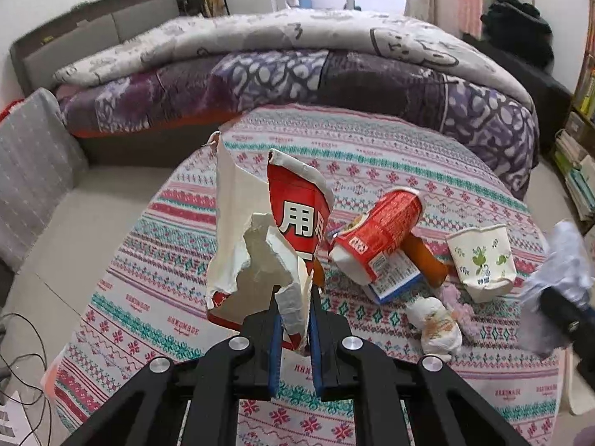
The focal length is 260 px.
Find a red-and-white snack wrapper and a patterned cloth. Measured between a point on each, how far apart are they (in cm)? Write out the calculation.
Red-and-white snack wrapper: at (362, 249), depth ~ 21.4 cm
Patterned cloth: at (296, 445), depth ~ 16.3 cm
Difference across the image ~ 17.6 cm
Depth difference = 21.4 - 16.3 = 5.1 cm
Total distance = sqrt(difference across the image**2 + depth difference**2) = sqrt(17.6**2 + 5.1**2) = 18.3 cm
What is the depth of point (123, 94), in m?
0.60
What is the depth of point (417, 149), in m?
0.38
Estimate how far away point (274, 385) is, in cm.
6.7
